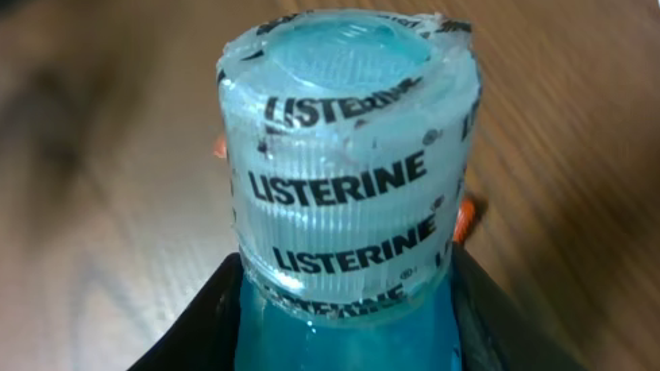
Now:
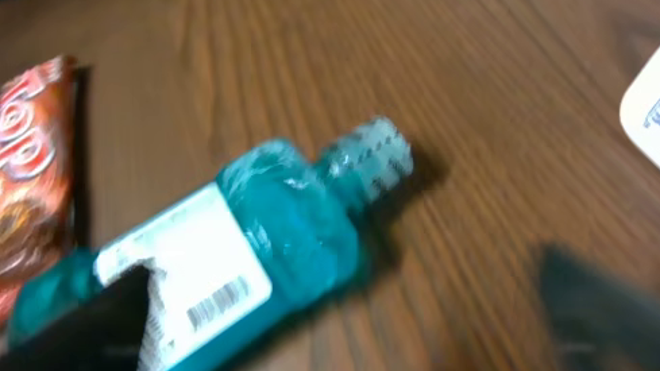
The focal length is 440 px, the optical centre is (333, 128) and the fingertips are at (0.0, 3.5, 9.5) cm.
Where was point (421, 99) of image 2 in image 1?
[486, 4]
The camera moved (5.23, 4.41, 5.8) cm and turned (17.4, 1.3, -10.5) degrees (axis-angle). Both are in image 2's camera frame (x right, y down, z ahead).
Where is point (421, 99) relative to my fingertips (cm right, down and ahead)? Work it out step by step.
Same point in image 1: (486, 4)
Lens distortion: small
With the camera's turn undone = (486, 4) rotated by (-17.4, -1.3, 10.5) degrees = (478, 168)
Shift in y = 168 - 99 = 69 px
Pixels from centre = 168 - 128 = 40 px
Depth = (focal length * move down - pixels from centre * move ahead) / shift = (440 * 4.41 - 40 * 5.8) / 69 = (1940.4 - 232) / 69 = 1708.4 / 69 = 24.8 cm
Right of the camera = (x - centre x) * depth / focal length = (421 - 333) * 24.8 / 440 = 5.0 cm
Down from the camera = (y - centre y) * depth / focal length = (99 - 128) * 24.8 / 440 = -1.6 cm
From the fingertips = (right, down, depth) - fingertips = (5.0, -1.6, 24.8) - (0.0, 3.5, 9.5) = (5.0, -5.1, 15.3) cm
Would closing now pinch that exact spot? no
